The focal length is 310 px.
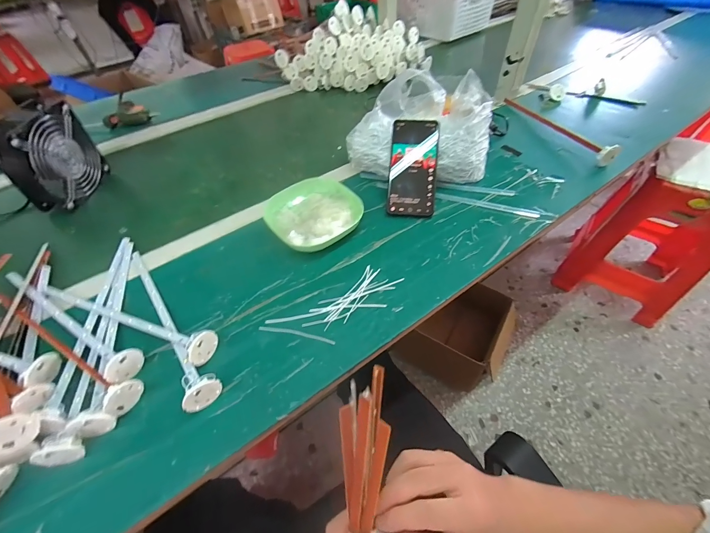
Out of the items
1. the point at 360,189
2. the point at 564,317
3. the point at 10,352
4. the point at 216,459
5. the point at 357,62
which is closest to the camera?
the point at 216,459

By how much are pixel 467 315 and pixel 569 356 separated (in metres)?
0.376

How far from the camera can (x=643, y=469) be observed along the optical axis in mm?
888

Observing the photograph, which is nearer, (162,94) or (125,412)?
(125,412)

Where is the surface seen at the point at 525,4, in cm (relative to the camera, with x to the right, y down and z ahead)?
(34.8, -53.2, 62.1)

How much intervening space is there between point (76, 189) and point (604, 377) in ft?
5.117

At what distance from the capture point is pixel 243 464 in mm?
939

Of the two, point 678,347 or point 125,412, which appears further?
point 678,347

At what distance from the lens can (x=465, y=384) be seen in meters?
1.003

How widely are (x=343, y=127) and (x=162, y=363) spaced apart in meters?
0.609

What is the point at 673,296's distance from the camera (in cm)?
109.6

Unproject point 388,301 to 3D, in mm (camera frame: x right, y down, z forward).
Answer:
(45, 47, 406)

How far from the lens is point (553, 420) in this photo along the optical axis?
97.9cm

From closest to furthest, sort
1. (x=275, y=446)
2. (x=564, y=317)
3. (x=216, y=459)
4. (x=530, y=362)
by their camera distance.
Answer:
(x=216, y=459), (x=275, y=446), (x=530, y=362), (x=564, y=317)

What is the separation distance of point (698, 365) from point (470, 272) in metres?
1.231

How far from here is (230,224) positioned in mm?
510

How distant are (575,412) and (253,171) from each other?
119.3 cm

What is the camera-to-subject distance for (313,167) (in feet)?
2.077

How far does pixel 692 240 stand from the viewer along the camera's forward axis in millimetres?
1051

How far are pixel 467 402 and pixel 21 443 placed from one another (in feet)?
3.438

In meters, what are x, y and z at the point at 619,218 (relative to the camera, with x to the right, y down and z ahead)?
(0.920, -0.168, 1.060)

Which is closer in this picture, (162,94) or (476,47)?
(162,94)

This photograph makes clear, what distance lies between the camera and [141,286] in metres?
0.438
